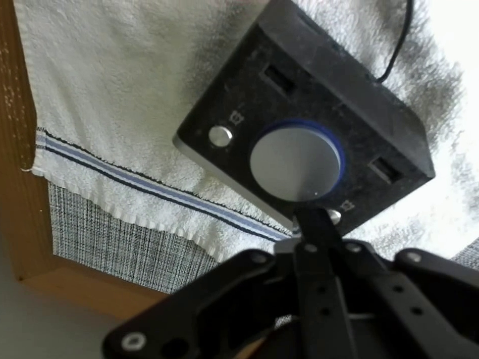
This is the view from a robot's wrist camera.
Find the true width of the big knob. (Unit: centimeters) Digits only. 3.9
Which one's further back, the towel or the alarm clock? towel
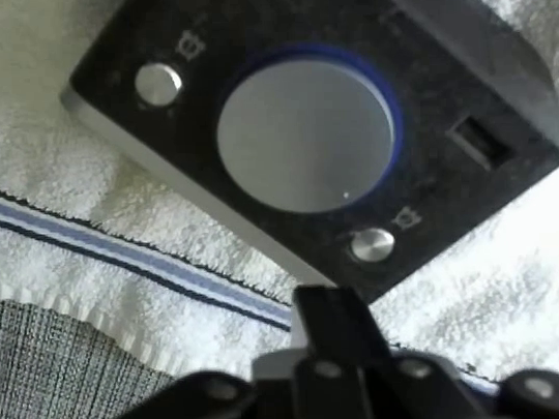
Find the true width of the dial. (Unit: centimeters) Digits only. 3.9
